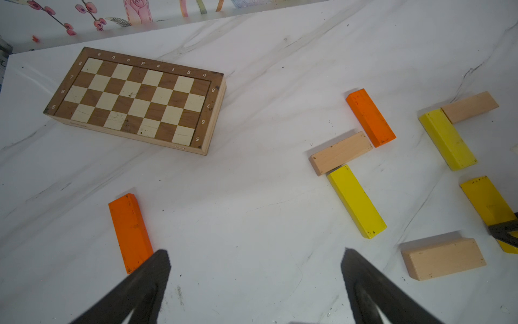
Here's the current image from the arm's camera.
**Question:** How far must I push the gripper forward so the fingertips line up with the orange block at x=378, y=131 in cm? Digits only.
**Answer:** 19.7

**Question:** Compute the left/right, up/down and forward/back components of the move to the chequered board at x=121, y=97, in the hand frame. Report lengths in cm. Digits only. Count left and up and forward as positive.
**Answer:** +20.1, +4.1, +21.7

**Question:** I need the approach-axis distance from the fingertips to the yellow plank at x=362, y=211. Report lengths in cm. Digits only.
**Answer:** 12.1

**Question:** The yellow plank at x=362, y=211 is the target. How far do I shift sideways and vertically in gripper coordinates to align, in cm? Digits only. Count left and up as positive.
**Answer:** -13.9, -7.8

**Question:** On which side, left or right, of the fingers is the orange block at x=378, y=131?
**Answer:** right

